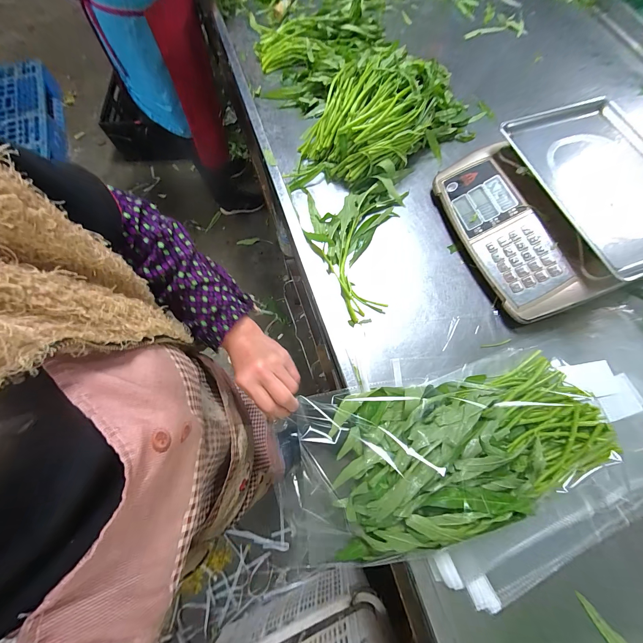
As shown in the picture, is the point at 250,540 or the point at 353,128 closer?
the point at 353,128

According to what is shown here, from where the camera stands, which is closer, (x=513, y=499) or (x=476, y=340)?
(x=513, y=499)

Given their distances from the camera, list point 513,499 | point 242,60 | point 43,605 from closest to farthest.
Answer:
point 43,605 → point 513,499 → point 242,60

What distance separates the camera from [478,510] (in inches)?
13.63

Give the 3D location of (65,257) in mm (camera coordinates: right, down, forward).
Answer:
(-179, -45, 195)

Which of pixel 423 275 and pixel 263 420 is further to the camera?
pixel 263 420

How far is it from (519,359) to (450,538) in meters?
0.297

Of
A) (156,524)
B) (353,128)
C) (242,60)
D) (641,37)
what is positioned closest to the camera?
(156,524)

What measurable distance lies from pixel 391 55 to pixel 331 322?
590 millimetres

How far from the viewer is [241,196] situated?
4.693ft

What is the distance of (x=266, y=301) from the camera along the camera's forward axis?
1295mm

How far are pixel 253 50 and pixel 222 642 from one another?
166.8 centimetres

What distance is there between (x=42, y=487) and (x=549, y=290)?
631mm

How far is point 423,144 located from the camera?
62.4 cm

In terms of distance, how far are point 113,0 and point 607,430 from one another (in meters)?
1.356

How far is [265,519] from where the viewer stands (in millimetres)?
1043

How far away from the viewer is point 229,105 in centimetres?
151.4

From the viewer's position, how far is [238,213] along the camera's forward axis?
56.72 inches

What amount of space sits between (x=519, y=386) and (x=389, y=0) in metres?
1.200

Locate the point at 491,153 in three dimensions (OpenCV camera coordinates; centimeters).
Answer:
(33.1, -32.8, 54.5)

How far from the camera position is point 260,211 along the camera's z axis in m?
1.421

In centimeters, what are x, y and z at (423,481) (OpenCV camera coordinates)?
(12.9, 20.2, 35.4)

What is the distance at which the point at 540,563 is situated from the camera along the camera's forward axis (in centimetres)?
38.9
